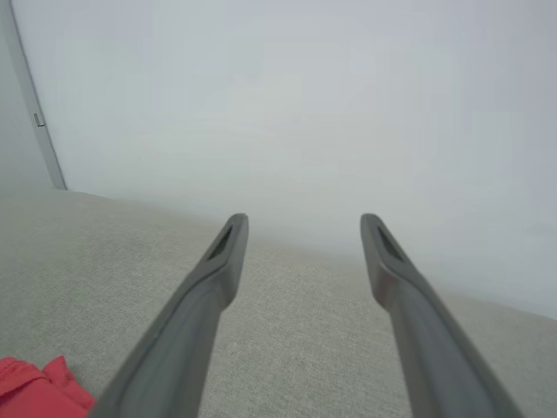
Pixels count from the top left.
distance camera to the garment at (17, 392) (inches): 8.6
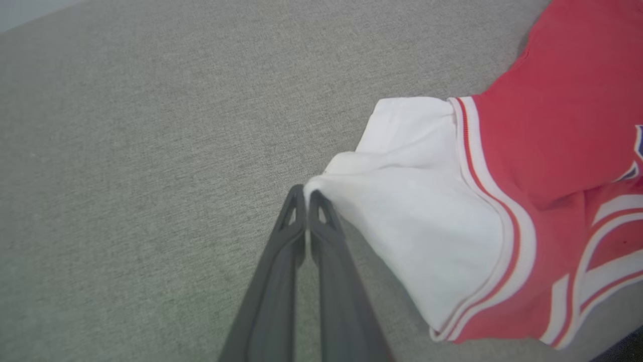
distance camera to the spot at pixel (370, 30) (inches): 8.4
